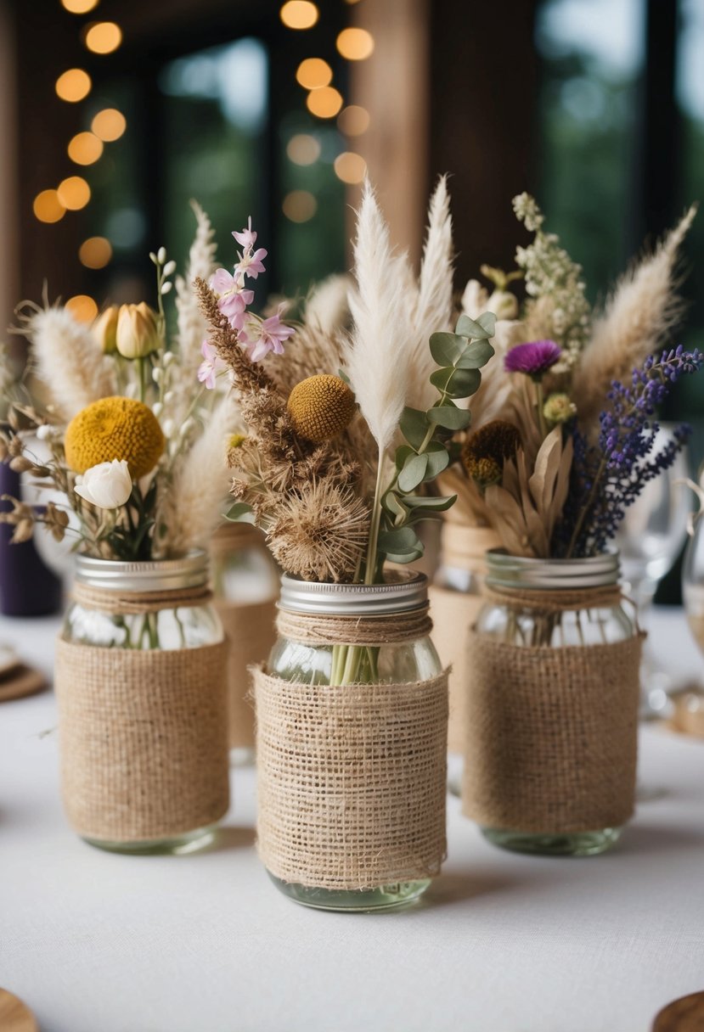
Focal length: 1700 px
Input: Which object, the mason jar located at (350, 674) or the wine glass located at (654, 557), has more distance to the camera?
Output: The wine glass
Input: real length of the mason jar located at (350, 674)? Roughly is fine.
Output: Around 16 cm
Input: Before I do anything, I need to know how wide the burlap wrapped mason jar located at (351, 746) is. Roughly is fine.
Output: Around 9 cm
